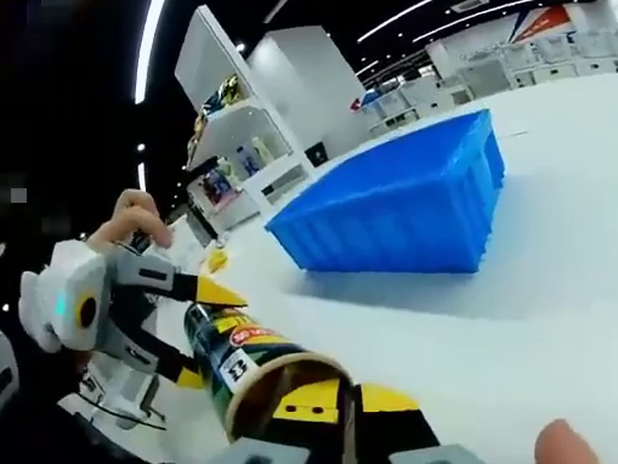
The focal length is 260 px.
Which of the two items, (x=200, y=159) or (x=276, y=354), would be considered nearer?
(x=276, y=354)

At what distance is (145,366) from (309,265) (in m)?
0.213

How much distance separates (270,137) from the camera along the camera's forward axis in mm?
1311

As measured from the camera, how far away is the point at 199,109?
1.644 m

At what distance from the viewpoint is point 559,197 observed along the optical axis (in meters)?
0.134

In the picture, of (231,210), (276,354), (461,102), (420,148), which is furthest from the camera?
(461,102)

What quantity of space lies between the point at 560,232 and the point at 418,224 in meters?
0.107

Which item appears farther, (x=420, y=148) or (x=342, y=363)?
(x=420, y=148)

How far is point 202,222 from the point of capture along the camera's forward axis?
299.23 inches

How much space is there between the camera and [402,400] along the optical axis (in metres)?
0.077

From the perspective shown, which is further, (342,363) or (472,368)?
(342,363)

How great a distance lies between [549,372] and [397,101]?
2.720m

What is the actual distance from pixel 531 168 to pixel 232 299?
330mm

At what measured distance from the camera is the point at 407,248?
17.1cm

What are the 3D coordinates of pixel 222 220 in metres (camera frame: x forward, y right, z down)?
(1.651, -0.579, -0.085)

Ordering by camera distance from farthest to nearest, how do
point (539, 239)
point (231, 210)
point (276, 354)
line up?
1. point (231, 210)
2. point (539, 239)
3. point (276, 354)

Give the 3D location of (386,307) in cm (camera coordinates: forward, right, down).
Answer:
(17.3, 5.5, 5.5)

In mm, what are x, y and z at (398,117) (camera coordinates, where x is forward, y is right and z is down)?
(2356, 877, -1215)

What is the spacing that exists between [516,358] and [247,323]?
0.501 feet

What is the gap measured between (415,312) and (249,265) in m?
0.421

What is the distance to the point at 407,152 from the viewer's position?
0.286 metres

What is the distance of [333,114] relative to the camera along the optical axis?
9.075 feet

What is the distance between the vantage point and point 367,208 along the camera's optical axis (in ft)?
0.552
